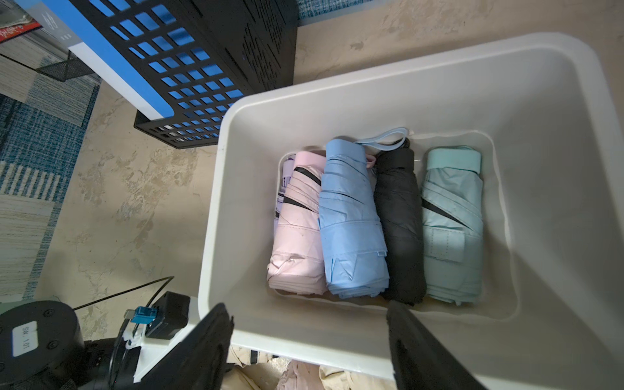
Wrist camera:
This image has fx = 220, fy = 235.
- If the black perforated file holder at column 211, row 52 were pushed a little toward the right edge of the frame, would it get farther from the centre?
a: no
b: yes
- a
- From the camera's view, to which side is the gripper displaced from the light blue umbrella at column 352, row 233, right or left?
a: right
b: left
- b
